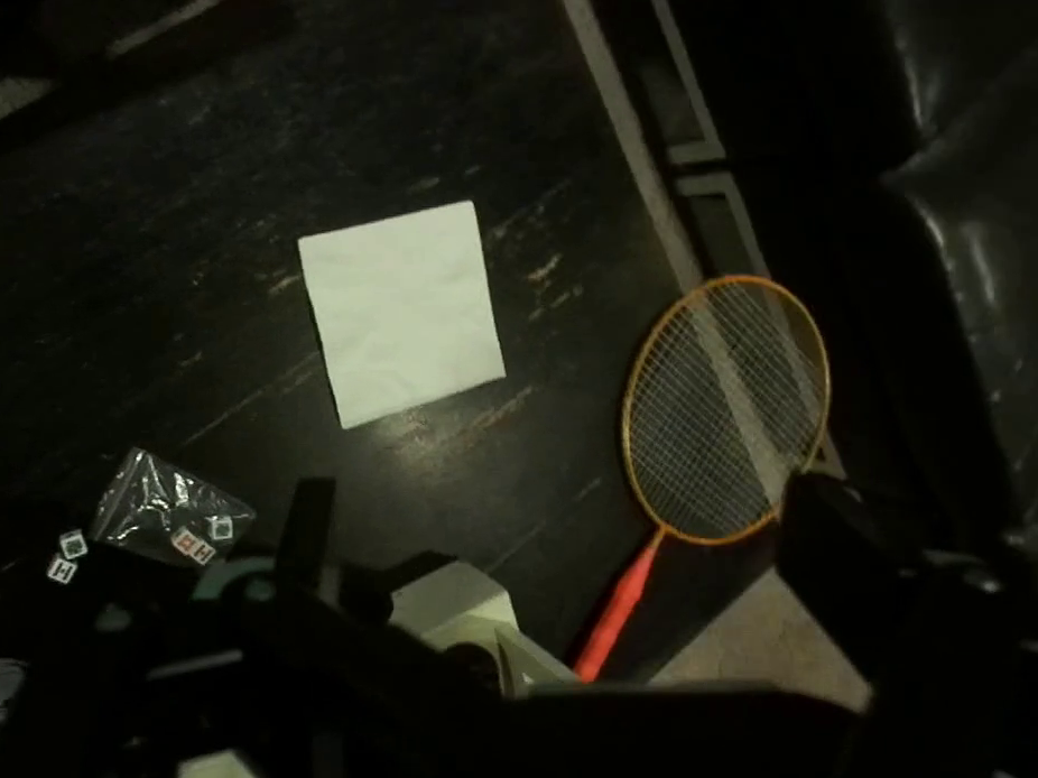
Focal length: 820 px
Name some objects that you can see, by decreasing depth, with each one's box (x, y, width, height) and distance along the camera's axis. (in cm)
orange badminton racket: [575, 276, 256, 406]; 88.6 cm
white paper napkin: [299, 202, 205, 226]; 72.2 cm
clear plastic bag: [90, 448, 166, 118]; 65.5 cm

